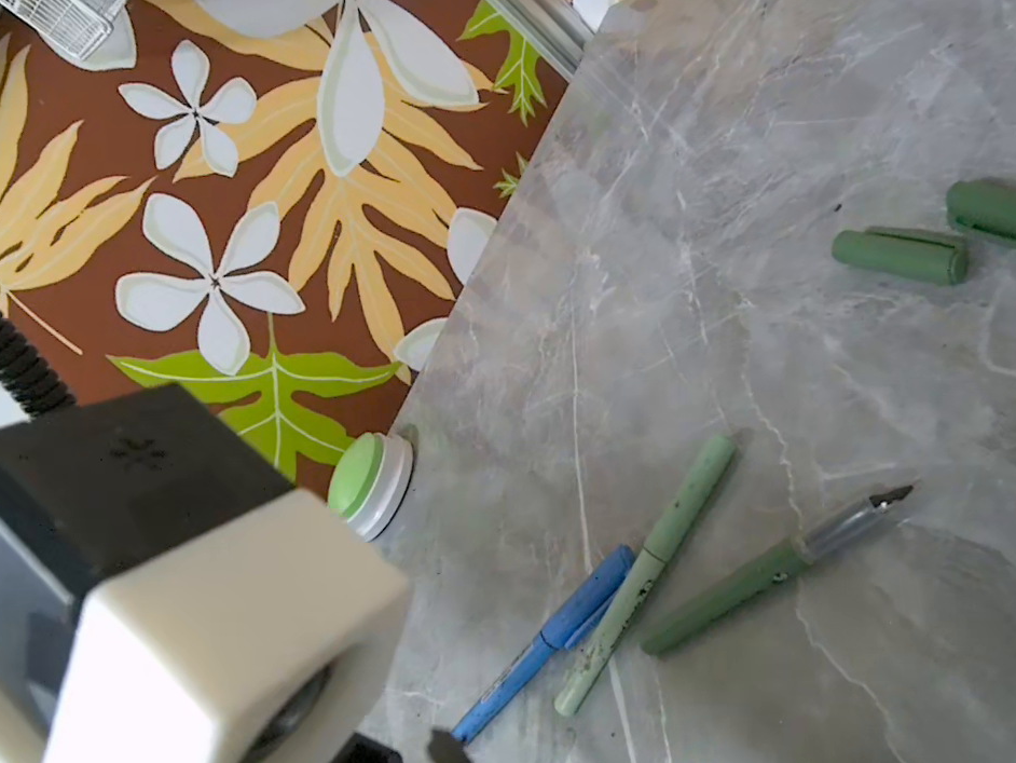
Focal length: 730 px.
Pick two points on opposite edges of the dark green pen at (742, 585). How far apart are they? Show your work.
Real size: about 12.2 cm
Endpoints: (642, 645), (912, 485)
Size in the image = sqrt((912 - 642)^2 + (645 - 485)^2) = 314 px
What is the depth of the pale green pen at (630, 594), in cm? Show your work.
Real size: about 13.8 cm
Endpoints: (558, 711), (728, 437)
Size in the image = sqrt((728 - 558)^2 + (711 - 437)^2) = 322 px
Depth = focal length * real size / size in the image = 730 * 13.8 / 322 = 31.3 cm
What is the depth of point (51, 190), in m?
0.563
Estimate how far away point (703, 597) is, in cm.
29.6
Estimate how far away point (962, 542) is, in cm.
23.4
